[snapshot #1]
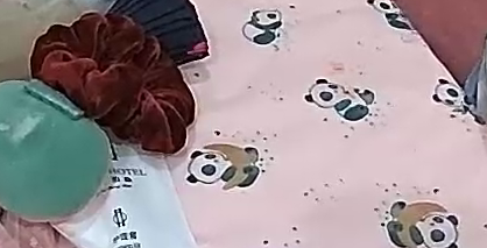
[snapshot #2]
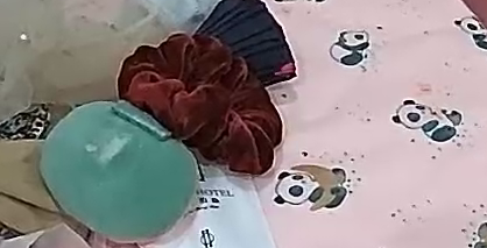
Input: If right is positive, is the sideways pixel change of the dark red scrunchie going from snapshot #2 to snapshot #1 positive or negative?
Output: negative
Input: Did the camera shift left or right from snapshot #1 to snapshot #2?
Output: left
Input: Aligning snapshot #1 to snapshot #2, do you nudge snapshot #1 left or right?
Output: right
